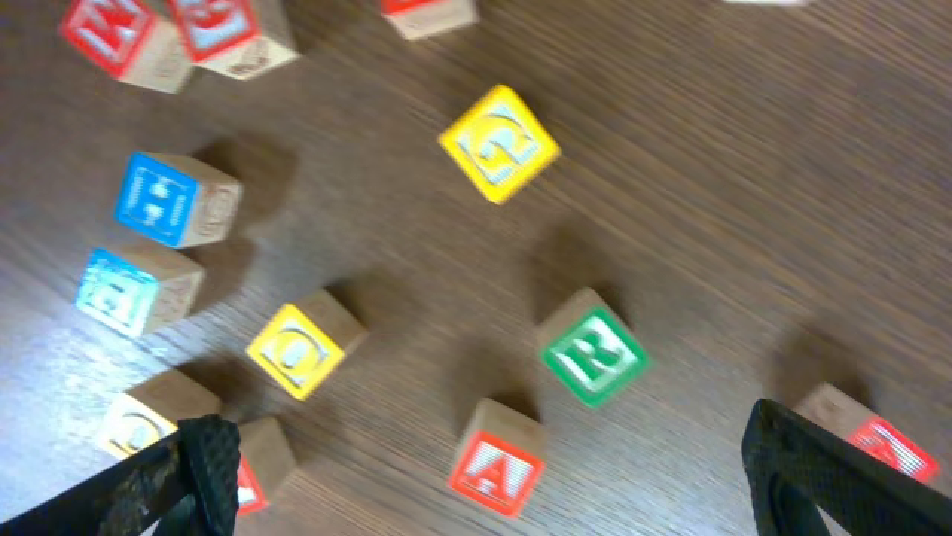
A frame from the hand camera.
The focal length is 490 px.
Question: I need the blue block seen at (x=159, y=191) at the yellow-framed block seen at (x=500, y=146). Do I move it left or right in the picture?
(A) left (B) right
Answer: (B)

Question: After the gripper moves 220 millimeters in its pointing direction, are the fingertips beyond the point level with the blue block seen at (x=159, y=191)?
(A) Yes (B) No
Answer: (A)

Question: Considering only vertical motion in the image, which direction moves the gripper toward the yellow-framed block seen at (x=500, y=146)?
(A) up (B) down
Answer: (A)

